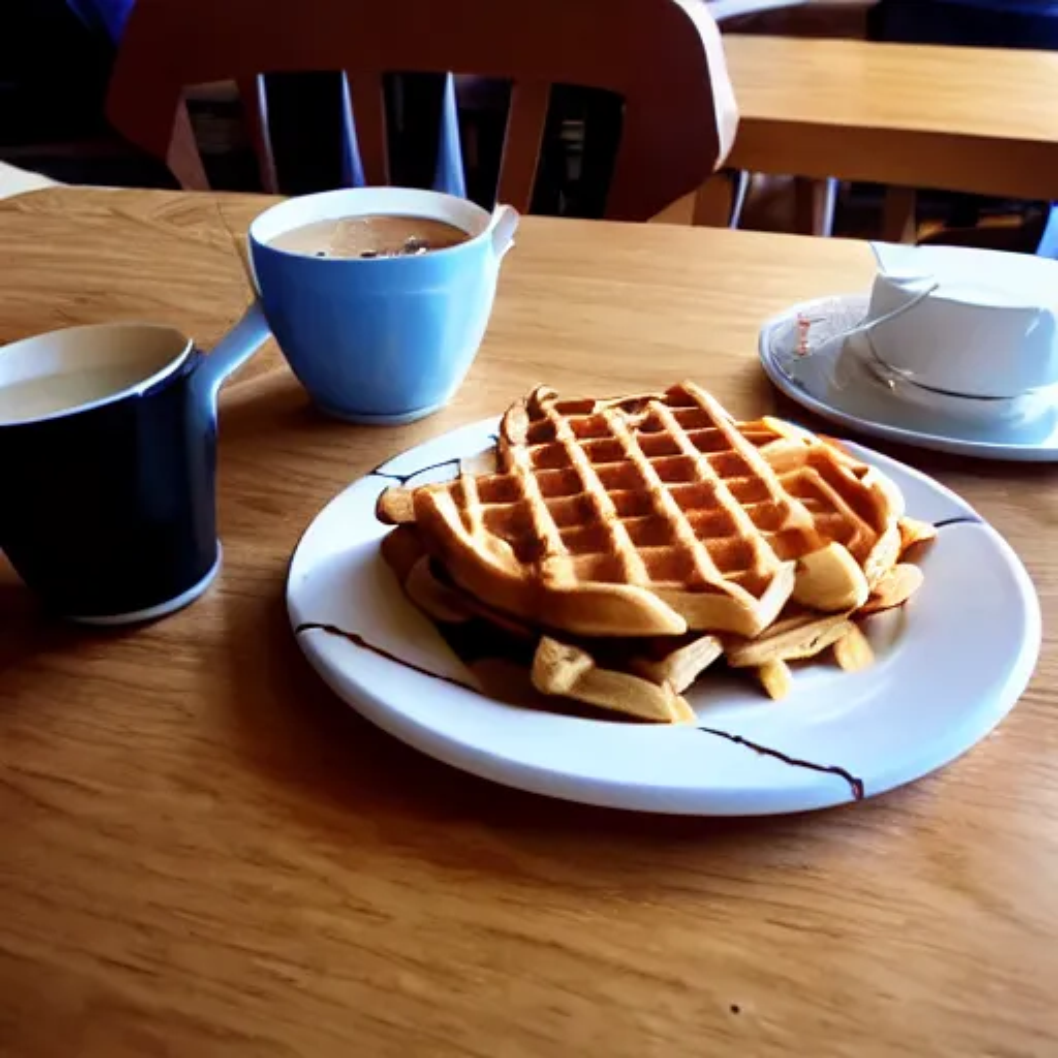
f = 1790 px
The coffee in mug near [370, 236]: how long, in cm? Tell me briefly.
close to 8.1 centimeters
is the light blue ceramic mug near [381, 302] thinner than 8 centimeters across
Answer yes or no.
No
I want the one farther from the camera, the mug handle near [232, 354] or the coffee in mug near [370, 236]. Tell me briefly.
The coffee in mug, I'd say.
